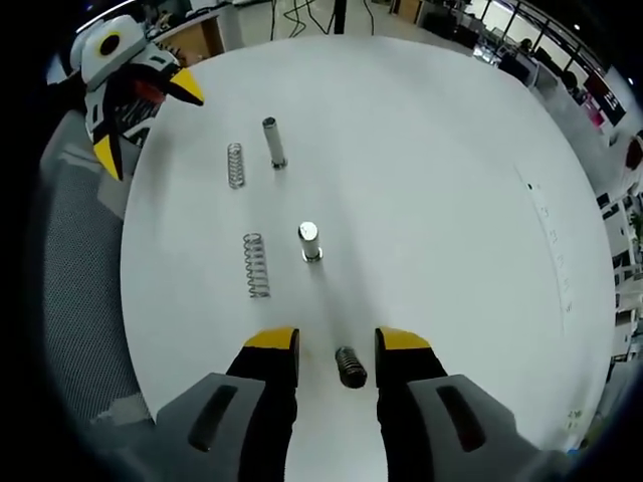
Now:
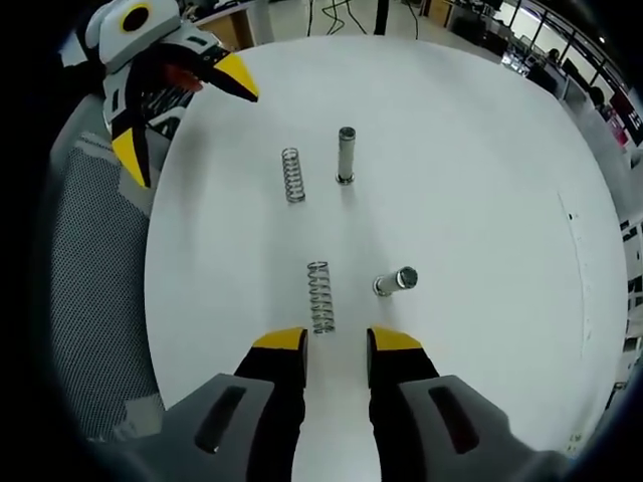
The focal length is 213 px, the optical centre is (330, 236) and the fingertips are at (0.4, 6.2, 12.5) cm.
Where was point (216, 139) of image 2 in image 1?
[181, 141]
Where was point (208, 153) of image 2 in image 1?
[173, 155]
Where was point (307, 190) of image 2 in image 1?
[250, 178]
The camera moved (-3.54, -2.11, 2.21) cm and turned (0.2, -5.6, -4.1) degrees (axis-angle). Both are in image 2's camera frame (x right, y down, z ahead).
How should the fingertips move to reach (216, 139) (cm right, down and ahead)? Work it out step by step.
Match in image 1: (181, 141)
Lens distortion: too large to triangulate
Depth by eye ~ 21.0 cm
Right of the camera ~ -13.6 cm
Down from the camera ~ -11.7 cm
From the fingertips = (right, down, depth) - fingertips = (-13.6, -11.7, 21.0) - (0.4, 6.2, 12.5) = (-14.0, -17.9, 8.5) cm
Between the fingers? no
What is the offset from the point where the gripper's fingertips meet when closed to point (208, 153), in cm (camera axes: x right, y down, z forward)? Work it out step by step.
Match in image 1: (173, 155)
Lens distortion: too large to triangulate
Depth by eye ~ 20.3 cm
Right of the camera ~ -14.0 cm
Down from the camera ~ -9.6 cm
From the fingertips = (right, down, depth) - fingertips = (-14.0, -9.6, 20.3) - (0.4, 6.2, 12.5) = (-14.4, -15.8, 7.8) cm
Between the fingers? no
